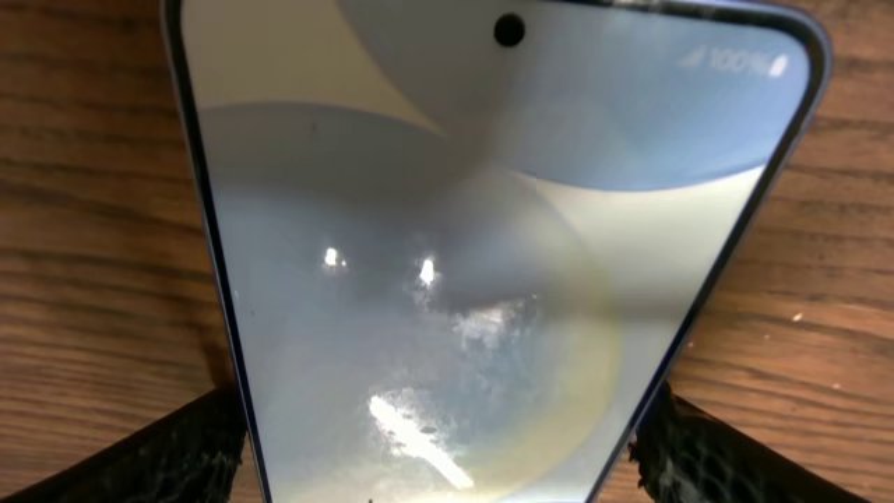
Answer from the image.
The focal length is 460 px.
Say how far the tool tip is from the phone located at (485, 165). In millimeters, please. About 57 mm
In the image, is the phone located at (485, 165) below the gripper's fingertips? No
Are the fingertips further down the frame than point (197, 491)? No
